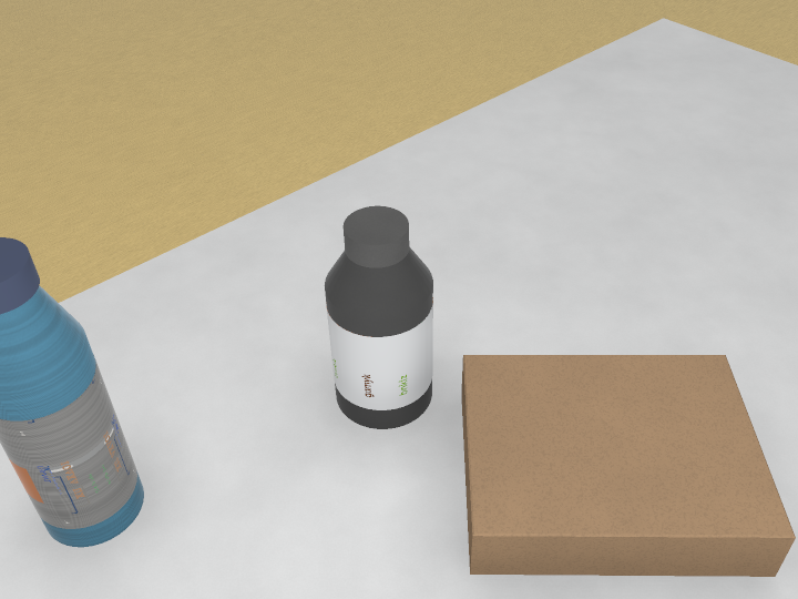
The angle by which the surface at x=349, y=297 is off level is 59 deg.
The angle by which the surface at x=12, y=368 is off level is 71 deg.
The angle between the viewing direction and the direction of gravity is 48 deg.
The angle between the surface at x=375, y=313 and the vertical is 30 deg.
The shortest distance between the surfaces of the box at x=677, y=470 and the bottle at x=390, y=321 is 16 millimeters.
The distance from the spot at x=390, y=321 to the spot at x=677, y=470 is 145 millimeters.
